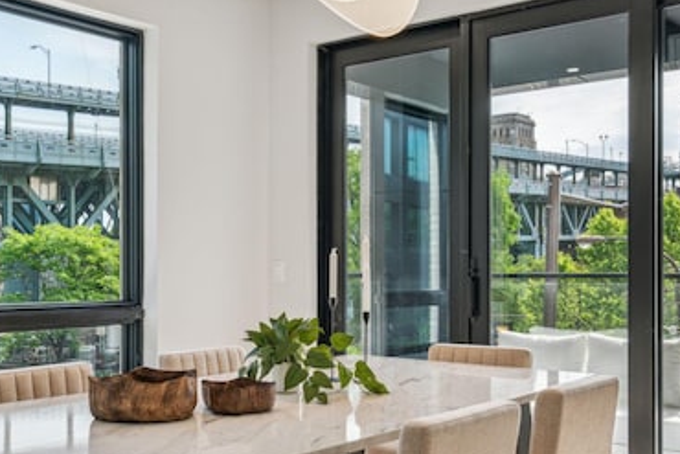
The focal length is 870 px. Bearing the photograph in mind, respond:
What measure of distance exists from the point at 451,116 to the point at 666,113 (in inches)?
40.6

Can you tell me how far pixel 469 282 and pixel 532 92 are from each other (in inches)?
37.7

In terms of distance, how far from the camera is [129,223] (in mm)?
4396

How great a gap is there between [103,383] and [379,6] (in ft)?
5.08

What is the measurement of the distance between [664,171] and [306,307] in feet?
6.56

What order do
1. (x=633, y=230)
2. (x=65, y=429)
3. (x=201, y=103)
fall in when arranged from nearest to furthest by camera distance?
(x=65, y=429) → (x=633, y=230) → (x=201, y=103)

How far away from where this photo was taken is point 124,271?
172 inches

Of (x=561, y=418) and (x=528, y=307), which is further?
(x=528, y=307)

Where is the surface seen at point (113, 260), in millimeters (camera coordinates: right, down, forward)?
(-1151, 167, 4323)

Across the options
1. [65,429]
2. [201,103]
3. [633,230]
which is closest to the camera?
[65,429]

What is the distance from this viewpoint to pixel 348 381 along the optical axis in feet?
8.11

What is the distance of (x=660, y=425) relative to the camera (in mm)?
3800

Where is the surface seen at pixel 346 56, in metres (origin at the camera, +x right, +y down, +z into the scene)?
(0.03, -0.96, 4.94)

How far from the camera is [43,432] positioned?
6.36ft

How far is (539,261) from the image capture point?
4.18 metres

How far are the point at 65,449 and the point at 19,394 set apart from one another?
90cm

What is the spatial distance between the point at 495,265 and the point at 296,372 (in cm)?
213

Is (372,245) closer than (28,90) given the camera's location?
No

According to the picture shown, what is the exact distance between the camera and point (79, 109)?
165 inches

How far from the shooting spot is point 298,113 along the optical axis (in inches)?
194

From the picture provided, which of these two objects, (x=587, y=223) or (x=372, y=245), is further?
(x=372, y=245)

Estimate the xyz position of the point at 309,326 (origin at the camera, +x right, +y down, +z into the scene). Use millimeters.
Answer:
(-87, 281, 2442)

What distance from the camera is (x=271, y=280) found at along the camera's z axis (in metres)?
5.01
